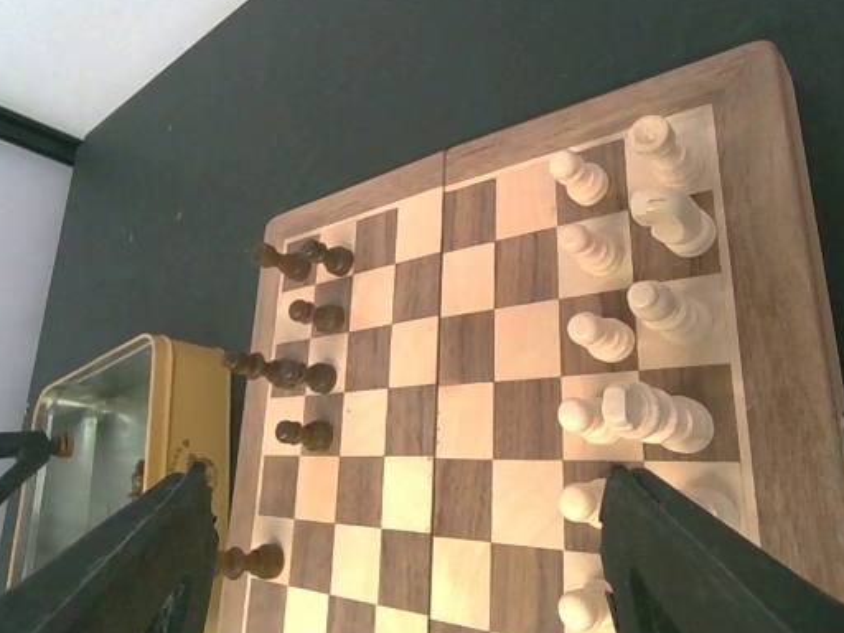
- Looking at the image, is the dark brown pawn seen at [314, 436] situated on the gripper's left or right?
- Left.
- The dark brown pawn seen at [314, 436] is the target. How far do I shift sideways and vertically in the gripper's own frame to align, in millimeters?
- It's 42 millimeters left and 133 millimeters down.
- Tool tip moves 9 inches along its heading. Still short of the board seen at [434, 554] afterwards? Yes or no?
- no
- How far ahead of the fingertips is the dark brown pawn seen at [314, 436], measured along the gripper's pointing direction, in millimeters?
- 177 millimeters forward.
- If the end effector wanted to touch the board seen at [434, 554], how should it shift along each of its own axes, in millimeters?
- The gripper should go 13 millimeters right, 140 millimeters down and 113 millimeters forward.
